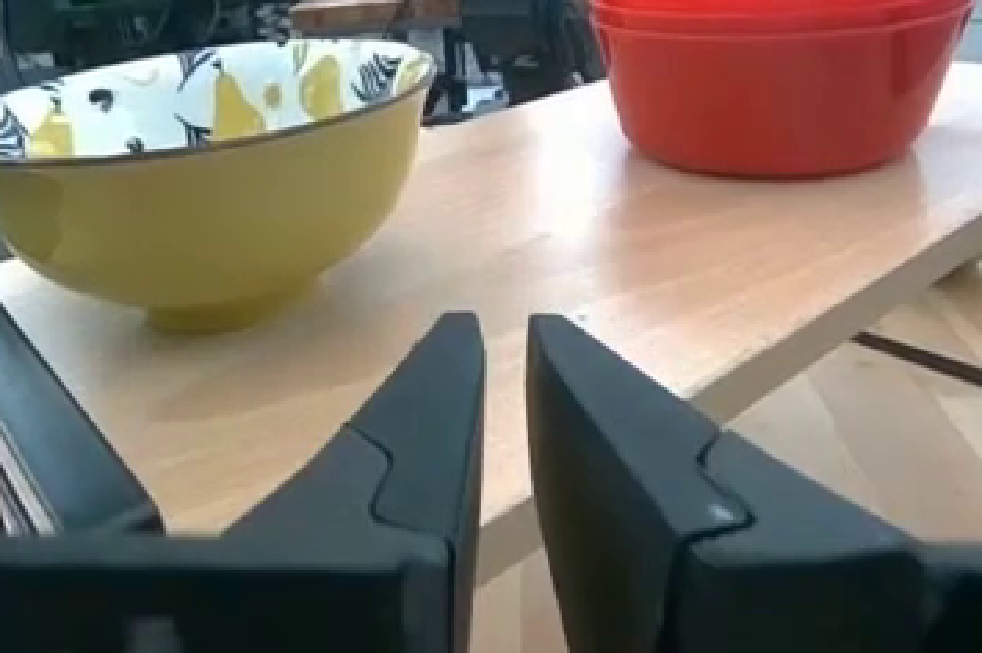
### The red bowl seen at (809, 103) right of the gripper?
yep

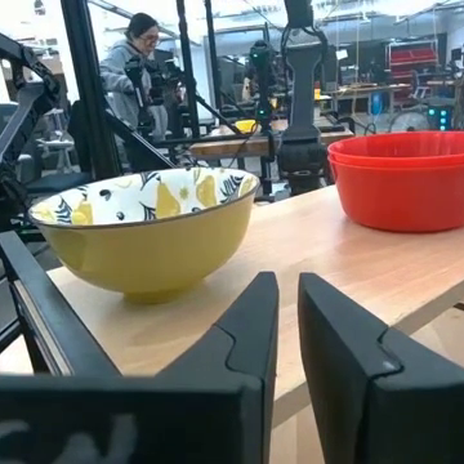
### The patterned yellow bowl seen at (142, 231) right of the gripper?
nope

